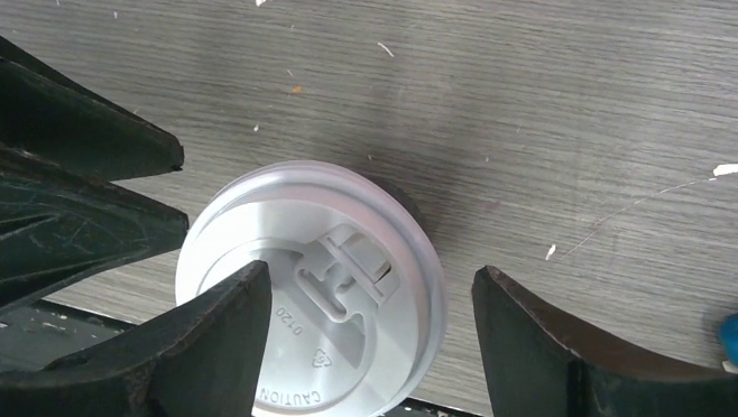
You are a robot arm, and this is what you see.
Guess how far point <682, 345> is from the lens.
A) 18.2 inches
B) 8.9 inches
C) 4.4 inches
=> B)
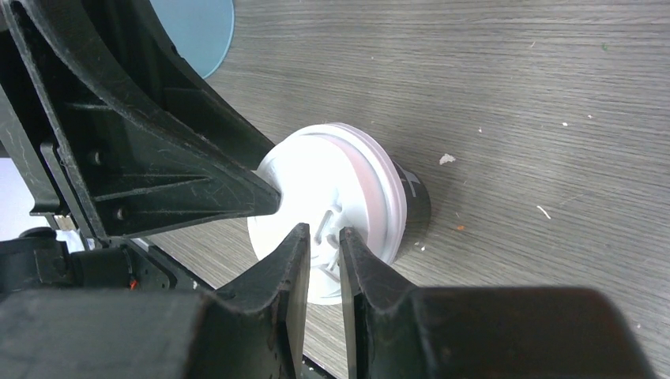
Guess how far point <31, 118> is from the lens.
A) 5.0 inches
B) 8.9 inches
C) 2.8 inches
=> A)
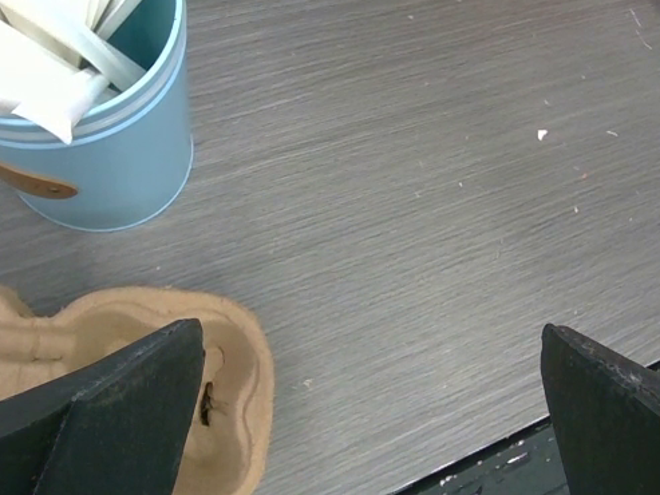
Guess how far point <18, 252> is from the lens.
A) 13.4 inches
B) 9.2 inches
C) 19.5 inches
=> A)
